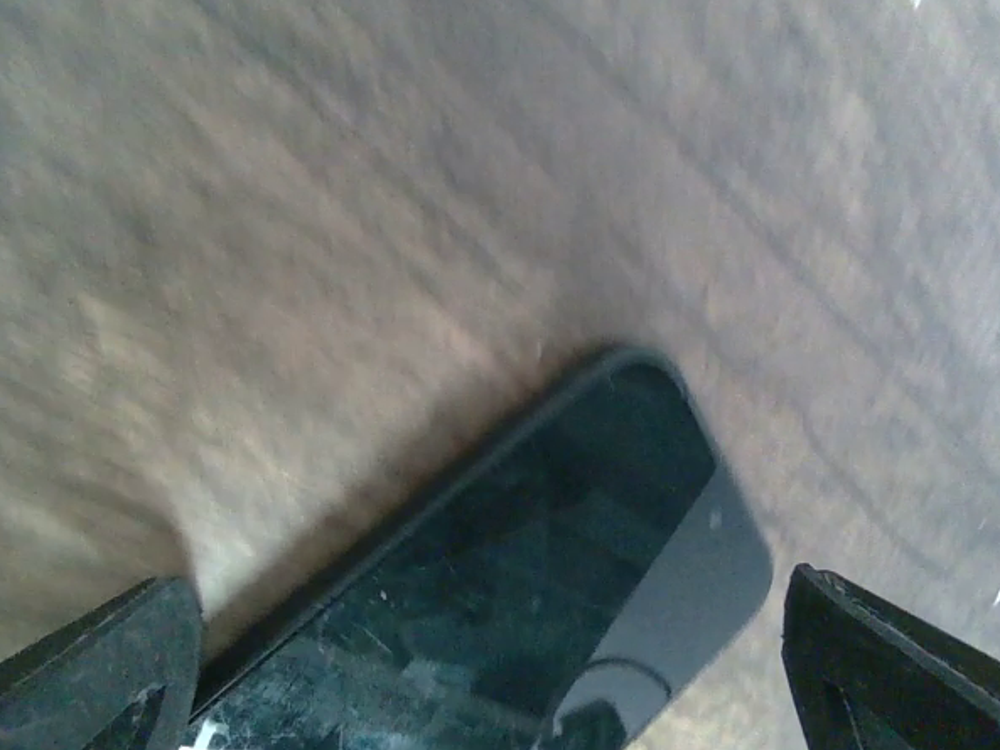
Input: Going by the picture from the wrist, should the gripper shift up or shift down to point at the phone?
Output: The answer is down.
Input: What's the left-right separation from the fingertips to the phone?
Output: Probably 0.006 meters right.
